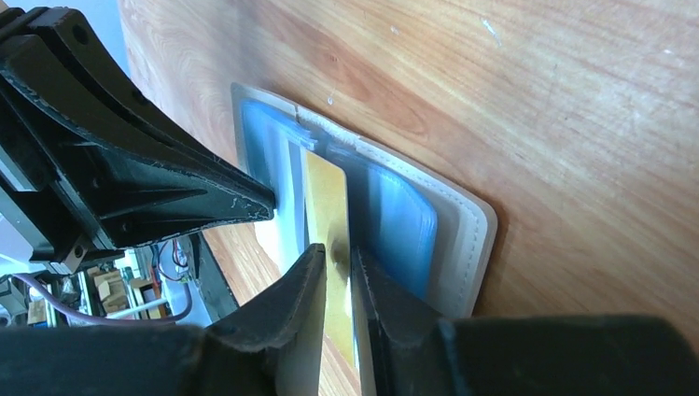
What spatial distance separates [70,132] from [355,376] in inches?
6.54

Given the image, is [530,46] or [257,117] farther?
[257,117]

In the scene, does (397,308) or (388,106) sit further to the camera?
(388,106)

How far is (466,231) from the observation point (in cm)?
10.8

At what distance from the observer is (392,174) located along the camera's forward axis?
0.411ft

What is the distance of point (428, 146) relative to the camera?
11.6 cm

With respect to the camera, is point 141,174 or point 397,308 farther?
point 141,174

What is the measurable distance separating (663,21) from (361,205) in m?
0.096

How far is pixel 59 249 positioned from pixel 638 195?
21.2 cm

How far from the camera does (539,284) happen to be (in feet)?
0.313

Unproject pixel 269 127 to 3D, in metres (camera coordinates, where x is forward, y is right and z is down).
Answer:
(0.184, -0.037, -0.032)

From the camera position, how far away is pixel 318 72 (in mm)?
156

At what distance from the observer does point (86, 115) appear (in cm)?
15.3

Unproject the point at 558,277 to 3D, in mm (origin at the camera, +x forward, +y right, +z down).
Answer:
(91, 48, 18)

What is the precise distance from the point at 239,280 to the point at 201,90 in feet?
0.527

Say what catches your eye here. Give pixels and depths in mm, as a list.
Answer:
- gold card [327, 192]: 151 mm

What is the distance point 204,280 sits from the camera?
1.504ft

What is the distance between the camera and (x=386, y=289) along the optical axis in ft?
0.314
